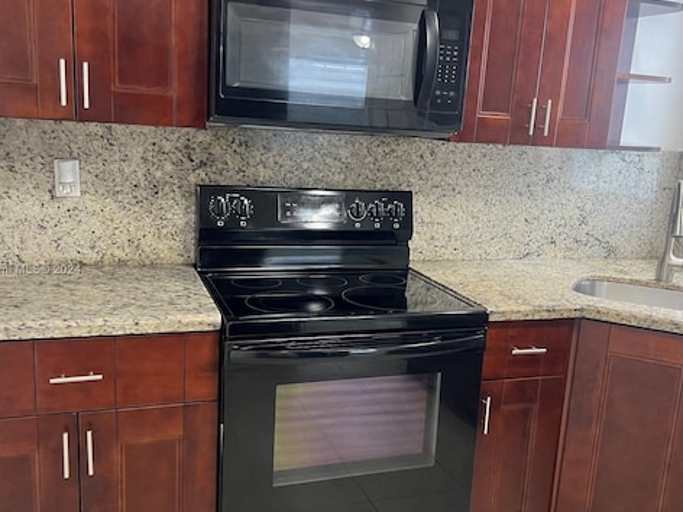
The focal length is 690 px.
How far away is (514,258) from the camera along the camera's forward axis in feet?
8.95

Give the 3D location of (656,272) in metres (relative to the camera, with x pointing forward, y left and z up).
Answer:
(2.58, -1.20, -0.06)

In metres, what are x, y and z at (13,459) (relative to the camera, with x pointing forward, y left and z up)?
(1.69, 0.80, -0.50)

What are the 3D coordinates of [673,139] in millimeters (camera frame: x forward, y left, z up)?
(2859, -1394, 489)

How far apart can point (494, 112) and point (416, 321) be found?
31.1 inches

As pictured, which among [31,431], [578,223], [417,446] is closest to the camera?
[31,431]

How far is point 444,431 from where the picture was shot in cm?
200

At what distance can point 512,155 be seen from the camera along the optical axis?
8.66 feet

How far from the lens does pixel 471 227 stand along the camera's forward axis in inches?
104

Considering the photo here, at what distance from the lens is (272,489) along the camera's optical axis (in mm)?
1864

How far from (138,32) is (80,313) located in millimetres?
761

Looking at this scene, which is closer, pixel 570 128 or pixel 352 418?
pixel 352 418

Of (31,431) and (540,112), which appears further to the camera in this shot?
(540,112)

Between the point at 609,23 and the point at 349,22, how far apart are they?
0.94 meters

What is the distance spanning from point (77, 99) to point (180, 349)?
0.72m

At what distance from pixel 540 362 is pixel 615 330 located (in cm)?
24

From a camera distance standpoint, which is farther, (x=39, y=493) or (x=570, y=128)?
(x=570, y=128)

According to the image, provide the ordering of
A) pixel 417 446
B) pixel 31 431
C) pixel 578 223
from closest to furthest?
pixel 31 431
pixel 417 446
pixel 578 223

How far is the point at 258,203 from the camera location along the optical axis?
2.29 m

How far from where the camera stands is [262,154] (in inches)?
91.7

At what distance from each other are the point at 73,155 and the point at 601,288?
1.92 meters

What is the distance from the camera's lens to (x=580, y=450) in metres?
2.17

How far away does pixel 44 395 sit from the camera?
1683 millimetres
